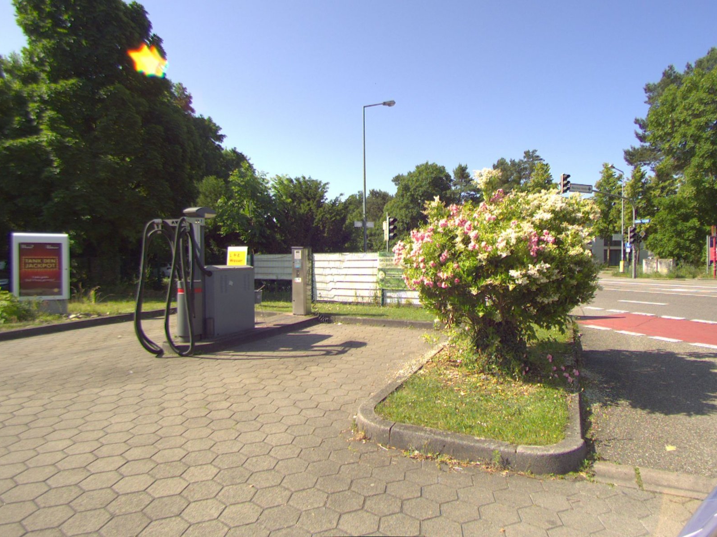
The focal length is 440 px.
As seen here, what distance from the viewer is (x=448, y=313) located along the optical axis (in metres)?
5.46

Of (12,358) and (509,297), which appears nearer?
(509,297)

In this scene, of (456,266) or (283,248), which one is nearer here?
(456,266)

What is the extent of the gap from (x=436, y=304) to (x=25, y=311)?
8.67 metres

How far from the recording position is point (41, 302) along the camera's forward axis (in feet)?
32.2

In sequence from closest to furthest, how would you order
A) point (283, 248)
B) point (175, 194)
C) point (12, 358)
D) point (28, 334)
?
point (12, 358)
point (28, 334)
point (175, 194)
point (283, 248)

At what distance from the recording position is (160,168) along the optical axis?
48.5 ft

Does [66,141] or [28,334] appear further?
[66,141]

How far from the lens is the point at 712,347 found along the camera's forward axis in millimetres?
6781

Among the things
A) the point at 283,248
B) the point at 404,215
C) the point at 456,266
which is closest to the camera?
the point at 456,266

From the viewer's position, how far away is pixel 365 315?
937 centimetres

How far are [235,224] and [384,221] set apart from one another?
8.01 metres

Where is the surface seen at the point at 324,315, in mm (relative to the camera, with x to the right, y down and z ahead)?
(-708, 964, 9598)

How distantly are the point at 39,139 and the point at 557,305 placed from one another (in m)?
14.6

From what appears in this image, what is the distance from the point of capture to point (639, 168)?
4412 cm

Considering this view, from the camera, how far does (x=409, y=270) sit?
5.02 meters

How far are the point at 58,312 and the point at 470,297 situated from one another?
372 inches

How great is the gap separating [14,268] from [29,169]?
4842 mm

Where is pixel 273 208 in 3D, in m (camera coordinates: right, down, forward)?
(-3.36, -2.30, 17.90)

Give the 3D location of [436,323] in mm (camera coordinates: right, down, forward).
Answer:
(997, 673, 5622)

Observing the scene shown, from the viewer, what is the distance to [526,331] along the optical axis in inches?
246

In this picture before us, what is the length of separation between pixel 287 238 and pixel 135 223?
19.0ft

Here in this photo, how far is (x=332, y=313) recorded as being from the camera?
382 inches
